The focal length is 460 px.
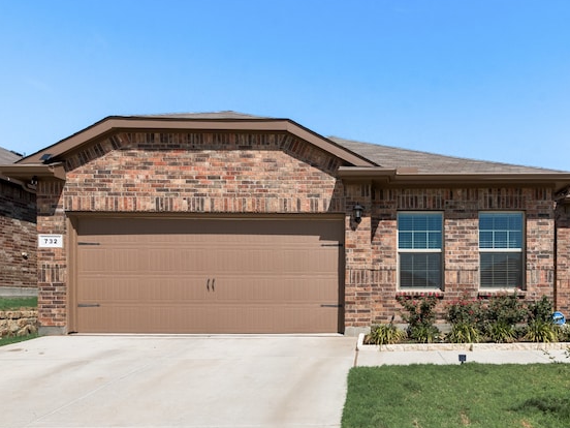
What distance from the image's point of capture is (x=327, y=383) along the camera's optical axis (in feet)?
20.7

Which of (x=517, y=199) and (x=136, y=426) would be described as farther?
(x=517, y=199)

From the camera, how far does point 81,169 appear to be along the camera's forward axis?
1040 cm

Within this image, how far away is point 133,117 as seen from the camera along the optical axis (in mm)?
10224

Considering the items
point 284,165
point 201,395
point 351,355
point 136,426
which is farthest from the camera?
point 284,165

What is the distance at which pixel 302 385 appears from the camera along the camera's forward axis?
20.5ft

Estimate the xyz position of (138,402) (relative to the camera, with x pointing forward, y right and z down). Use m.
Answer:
(5.66, -1.79, 2.31)

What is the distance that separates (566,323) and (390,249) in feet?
15.1

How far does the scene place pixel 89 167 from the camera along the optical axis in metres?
10.4

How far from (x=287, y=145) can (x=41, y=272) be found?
6.15 m

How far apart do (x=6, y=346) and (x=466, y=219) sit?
10.1 meters

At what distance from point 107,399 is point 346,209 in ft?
20.2

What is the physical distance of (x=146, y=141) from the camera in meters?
10.4

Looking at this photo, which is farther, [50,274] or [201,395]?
[50,274]

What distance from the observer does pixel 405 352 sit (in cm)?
817

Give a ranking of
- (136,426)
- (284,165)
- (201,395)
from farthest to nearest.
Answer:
(284,165) → (201,395) → (136,426)

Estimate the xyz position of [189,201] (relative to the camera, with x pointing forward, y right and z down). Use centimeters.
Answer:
(1027, -213, -29)

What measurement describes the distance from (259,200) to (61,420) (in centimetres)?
604

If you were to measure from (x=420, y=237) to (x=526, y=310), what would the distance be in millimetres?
2664

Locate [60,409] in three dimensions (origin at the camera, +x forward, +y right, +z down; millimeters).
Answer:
(5458, -2642, 2303)

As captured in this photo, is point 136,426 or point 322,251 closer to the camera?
point 136,426

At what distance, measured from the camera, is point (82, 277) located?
1052 centimetres

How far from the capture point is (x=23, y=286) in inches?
573
